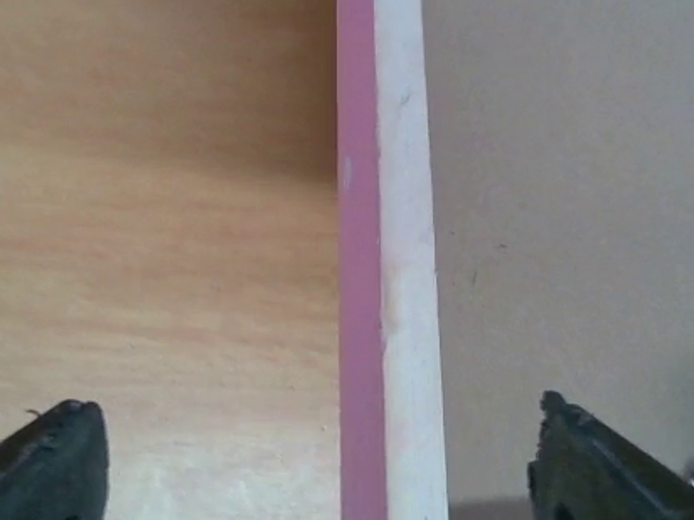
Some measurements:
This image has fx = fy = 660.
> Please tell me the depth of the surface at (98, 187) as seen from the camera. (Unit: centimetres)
That's 26.0 cm.
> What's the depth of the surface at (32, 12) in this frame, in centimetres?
Looks like 24.3 cm.
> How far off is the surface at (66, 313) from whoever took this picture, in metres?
0.263 m from the camera.
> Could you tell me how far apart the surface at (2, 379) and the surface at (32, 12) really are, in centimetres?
Approximately 14.5 cm.
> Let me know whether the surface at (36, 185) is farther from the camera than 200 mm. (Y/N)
Y
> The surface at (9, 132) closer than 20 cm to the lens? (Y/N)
N
